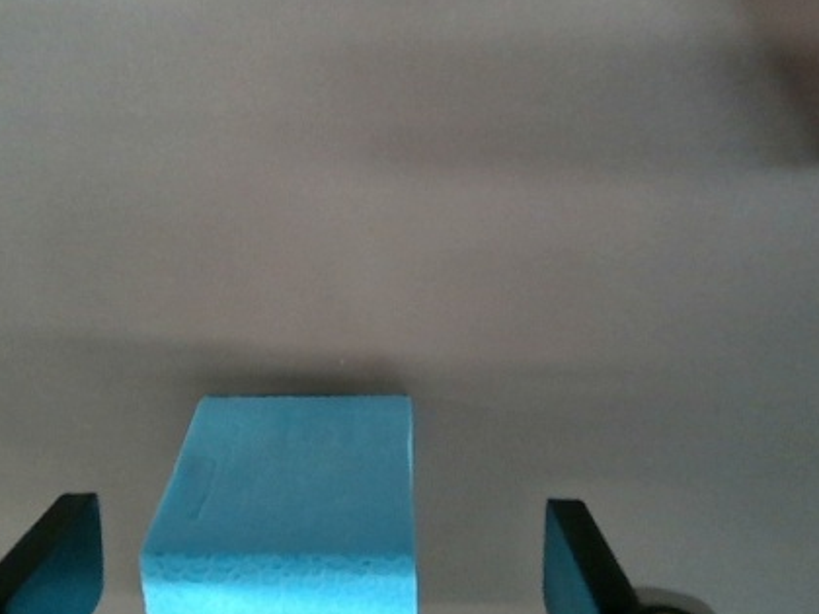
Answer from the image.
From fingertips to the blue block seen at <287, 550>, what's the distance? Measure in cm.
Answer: 1.3 cm
